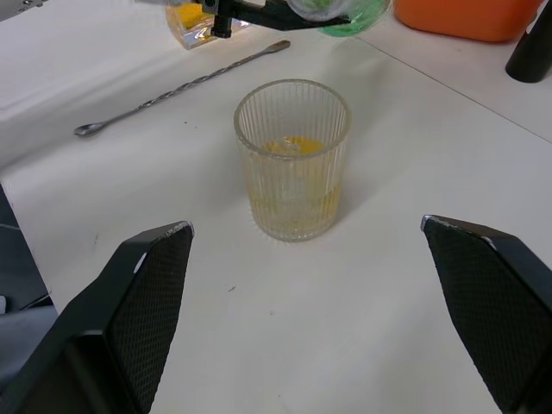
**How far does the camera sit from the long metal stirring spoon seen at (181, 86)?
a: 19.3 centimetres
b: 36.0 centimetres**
b

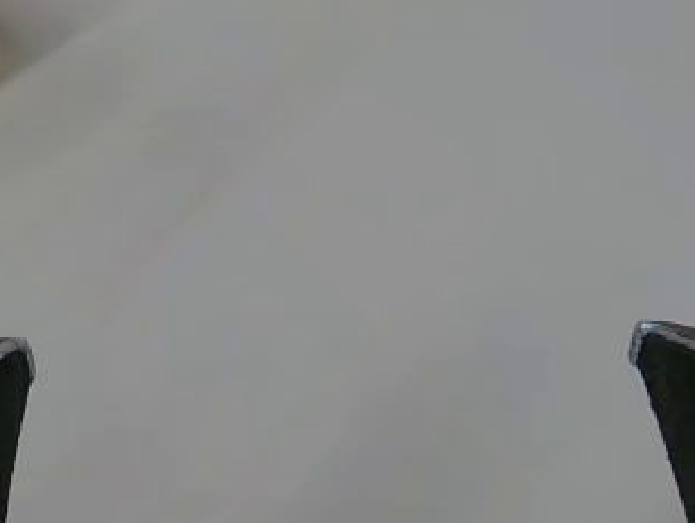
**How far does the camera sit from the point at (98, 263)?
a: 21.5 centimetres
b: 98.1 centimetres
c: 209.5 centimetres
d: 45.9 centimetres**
a

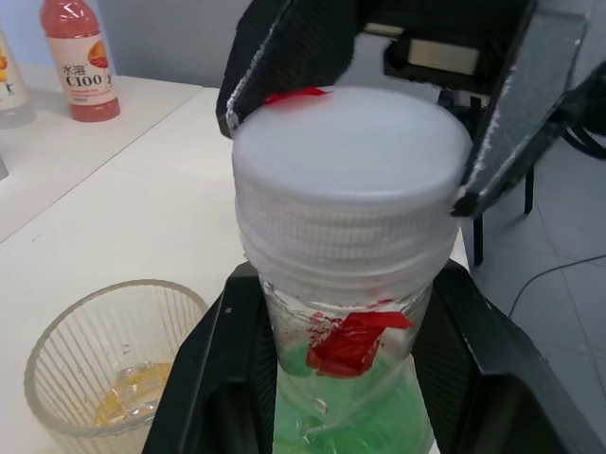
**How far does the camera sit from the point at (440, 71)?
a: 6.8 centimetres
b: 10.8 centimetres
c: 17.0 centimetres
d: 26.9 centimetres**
b

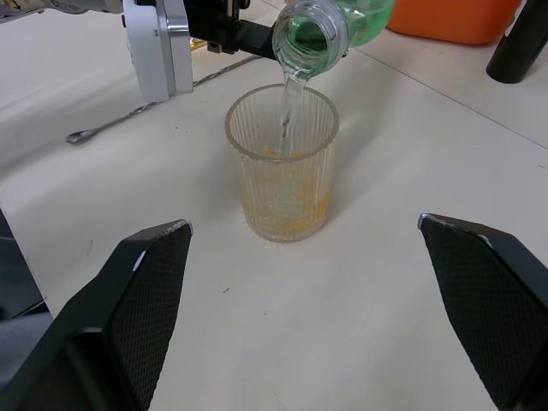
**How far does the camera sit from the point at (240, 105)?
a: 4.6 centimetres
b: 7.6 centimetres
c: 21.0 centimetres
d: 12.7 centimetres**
c

